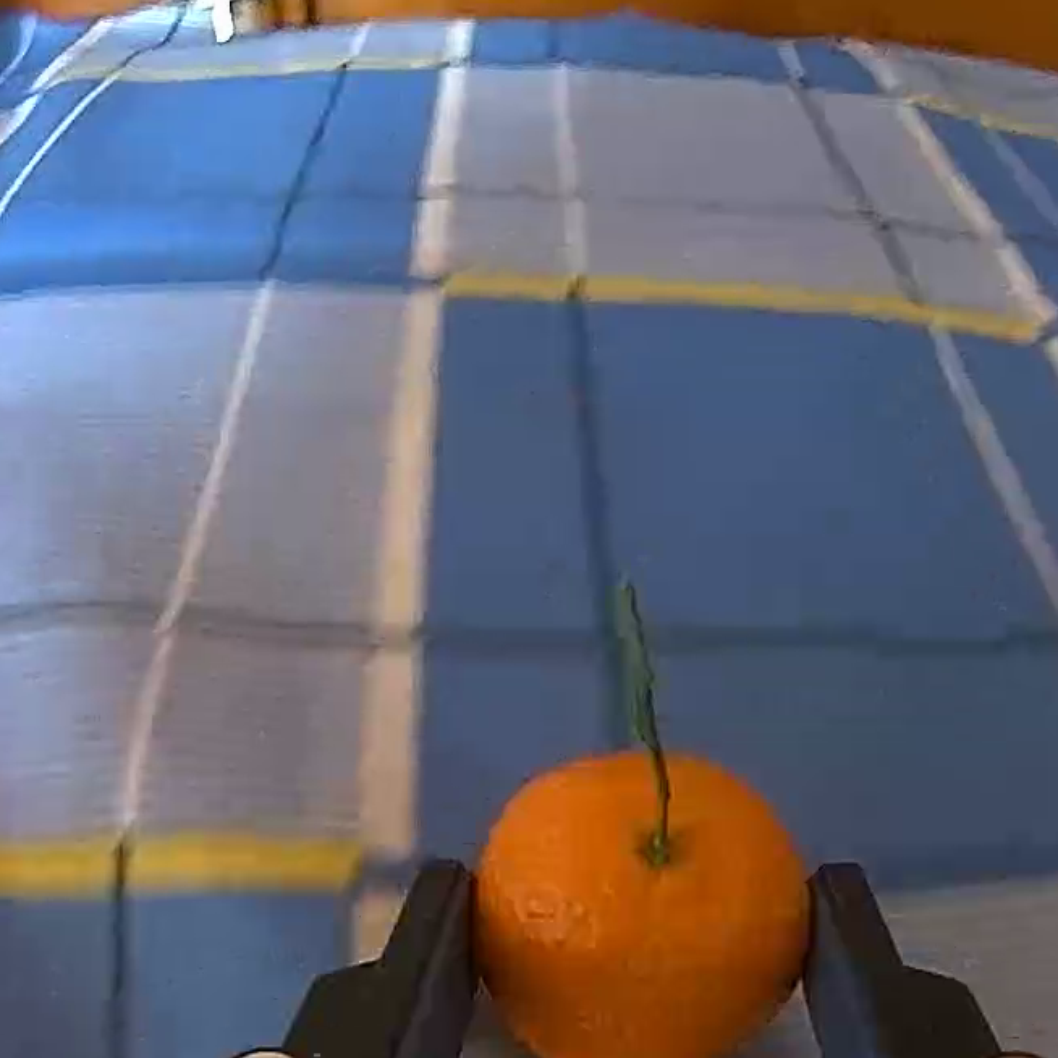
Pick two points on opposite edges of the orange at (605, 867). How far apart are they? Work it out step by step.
Real size ≈ 3.6 cm
Opposite edges: (478, 950), (741, 779)
Apparent size = √((741 - 478)² + (950 - 779)²) = 314 px
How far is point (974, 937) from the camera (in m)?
0.146
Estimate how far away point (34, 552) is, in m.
0.167
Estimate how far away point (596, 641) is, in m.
0.174
